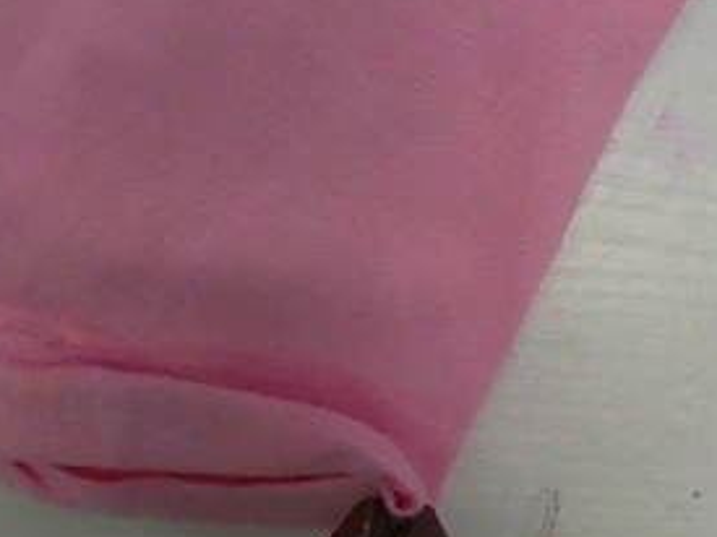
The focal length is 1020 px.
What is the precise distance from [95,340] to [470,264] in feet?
0.166

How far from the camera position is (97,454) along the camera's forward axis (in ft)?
0.461

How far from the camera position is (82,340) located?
0.138m

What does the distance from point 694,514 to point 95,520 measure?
0.298 feet

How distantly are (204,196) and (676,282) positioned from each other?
0.064 m

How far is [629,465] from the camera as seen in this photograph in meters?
0.148

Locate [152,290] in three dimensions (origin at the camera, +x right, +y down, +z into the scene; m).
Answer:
(-0.027, 0.003, 0.136)

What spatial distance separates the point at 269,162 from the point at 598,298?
0.156ft

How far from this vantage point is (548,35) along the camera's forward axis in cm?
12.8

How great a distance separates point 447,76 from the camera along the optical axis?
0.129 metres

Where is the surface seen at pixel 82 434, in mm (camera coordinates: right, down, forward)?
(-37, 23, 139)

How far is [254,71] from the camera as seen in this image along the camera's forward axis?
129mm

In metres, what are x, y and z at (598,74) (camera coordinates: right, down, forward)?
(0.030, -0.024, 0.129)

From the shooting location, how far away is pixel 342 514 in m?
0.147

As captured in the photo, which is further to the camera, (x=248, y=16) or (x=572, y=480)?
(x=572, y=480)

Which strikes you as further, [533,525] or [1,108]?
[533,525]

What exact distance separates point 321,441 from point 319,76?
0.158 feet

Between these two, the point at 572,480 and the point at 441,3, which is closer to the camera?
the point at 441,3

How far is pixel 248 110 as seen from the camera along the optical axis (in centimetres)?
13.0

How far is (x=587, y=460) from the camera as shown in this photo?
0.484ft

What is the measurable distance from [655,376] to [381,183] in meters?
0.048
